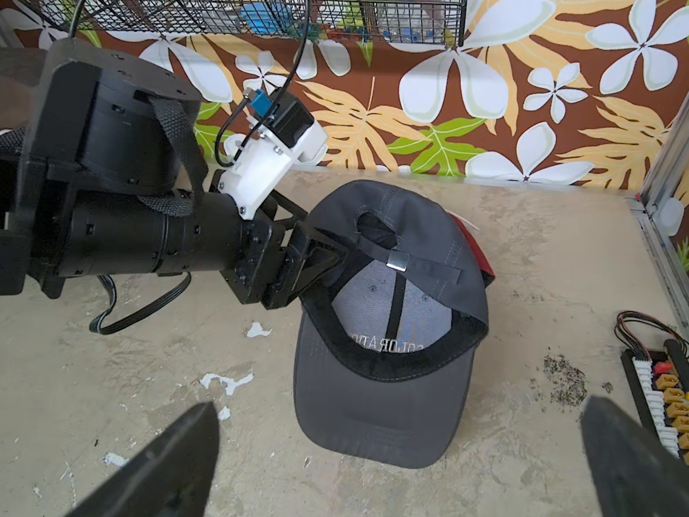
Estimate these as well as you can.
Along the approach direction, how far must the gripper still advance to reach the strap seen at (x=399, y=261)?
The approach-axis offset between the TCP and the strap seen at (x=399, y=261) is 27 cm.
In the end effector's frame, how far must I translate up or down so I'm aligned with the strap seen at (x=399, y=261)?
In gripper coordinates, the vertical correction needed to align with the strap seen at (x=399, y=261) is 14 cm down.
